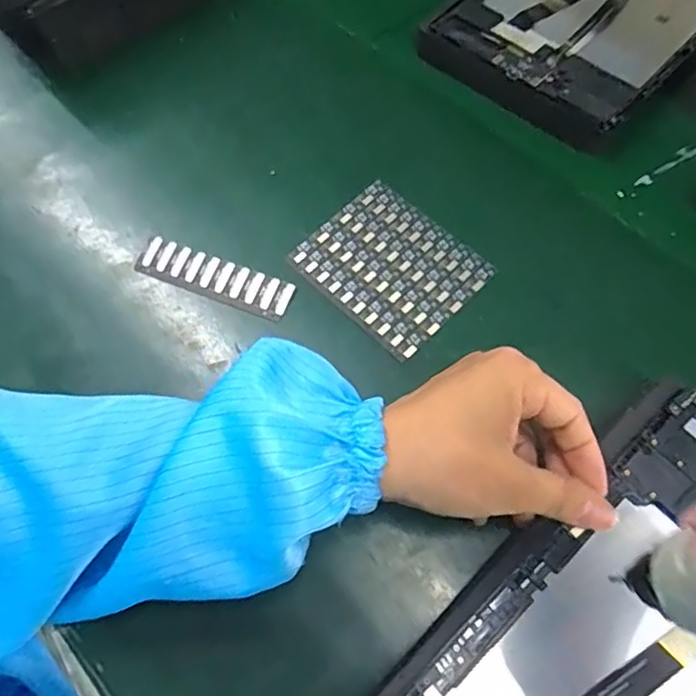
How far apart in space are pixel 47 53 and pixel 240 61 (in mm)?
136

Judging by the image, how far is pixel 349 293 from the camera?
0.35 m

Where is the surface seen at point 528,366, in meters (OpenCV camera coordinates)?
(0.078, 0.008, 0.259)

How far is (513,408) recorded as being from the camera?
9.96 inches

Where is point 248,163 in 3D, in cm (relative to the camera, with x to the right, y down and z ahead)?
(-6.5, -12.0, 38.9)

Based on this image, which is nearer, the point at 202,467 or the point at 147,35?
the point at 202,467

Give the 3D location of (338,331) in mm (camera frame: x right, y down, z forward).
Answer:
(-5, -10, 345)

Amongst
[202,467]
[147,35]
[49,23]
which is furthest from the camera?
[147,35]

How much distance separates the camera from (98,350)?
34.5 centimetres

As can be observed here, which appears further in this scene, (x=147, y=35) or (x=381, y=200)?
(x=147, y=35)

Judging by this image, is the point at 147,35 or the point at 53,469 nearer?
the point at 53,469

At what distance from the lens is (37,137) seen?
16.44 inches

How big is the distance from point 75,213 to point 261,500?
0.26 metres

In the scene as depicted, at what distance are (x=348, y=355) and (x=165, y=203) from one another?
0.16 metres

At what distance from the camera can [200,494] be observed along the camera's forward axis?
0.23m

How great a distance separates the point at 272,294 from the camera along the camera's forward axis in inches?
13.88

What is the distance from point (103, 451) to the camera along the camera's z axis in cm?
24.5

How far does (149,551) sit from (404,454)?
108mm

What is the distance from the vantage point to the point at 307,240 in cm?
36.8

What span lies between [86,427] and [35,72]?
31.7 centimetres

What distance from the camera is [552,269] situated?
1.171 ft

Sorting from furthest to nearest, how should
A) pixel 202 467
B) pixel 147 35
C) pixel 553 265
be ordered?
pixel 147 35
pixel 553 265
pixel 202 467

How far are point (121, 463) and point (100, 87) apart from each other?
1.055 ft
